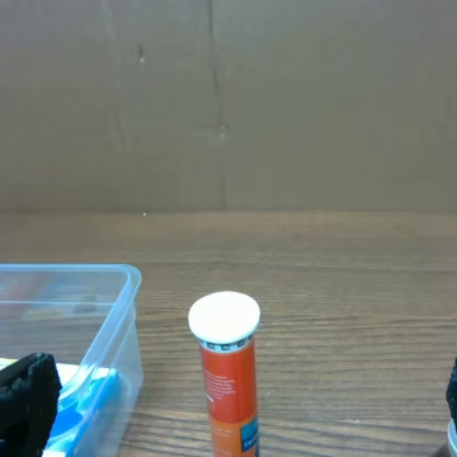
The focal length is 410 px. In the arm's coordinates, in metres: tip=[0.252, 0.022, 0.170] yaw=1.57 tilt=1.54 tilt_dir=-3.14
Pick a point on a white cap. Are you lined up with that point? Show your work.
White cap: pixel (224, 315)
Where the gripper would land if it went straight down: below the image
Error right in the image: about -0.014 m
Error up in the image: about 0.088 m
Image right, in the arm's axes = (cos(yaw), sin(yaw)) = (cos(1.57), sin(1.57)) = (0.001, 1.000)
Image up, in the arm's axes = (-sin(yaw), cos(yaw)) = (-1.000, 0.001)
Move = error right * image right + error up * image up = -0.014 * (0.001, 1.000) + 0.088 * (-1.000, 0.001) = (-0.088, -0.014) m
Goal = tip + move = (0.252, 0.022) + (-0.088, -0.014) = (0.164, 0.008) m
Length of the move = sqrt((-0.088)^2 + (-0.014)^2) = 0.089 m
Lined up (within 0.02 m)? 0.089 >= 0.02, so no
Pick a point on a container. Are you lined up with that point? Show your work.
Container: pixel (13, 311)
Where the gripper would land if it went straight down: below the image
Error right in the image: about -0.202 m
Error up in the image: about 0.203 m
Image right, in the arm's axes = (cos(yaw), sin(yaw)) = (cos(1.57), sin(1.57)) = (0.001, 1.000)
Image up, in the arm's axes = (-sin(yaw), cos(yaw)) = (-1.000, 0.001)
Move = error right * image right + error up * image up = -0.202 * (0.001, 1.000) + 0.203 * (-1.000, 0.001) = (-0.203, -0.202) m
Goal = tip + move = (0.252, 0.022) + (-0.203, -0.202) = (0.049, -0.180) m
Length of the move = sqrt((-0.203)^2 + (-0.202)^2) = 0.286 m
Lined up (within 0.02 m)? 0.286 >= 0.02, so no
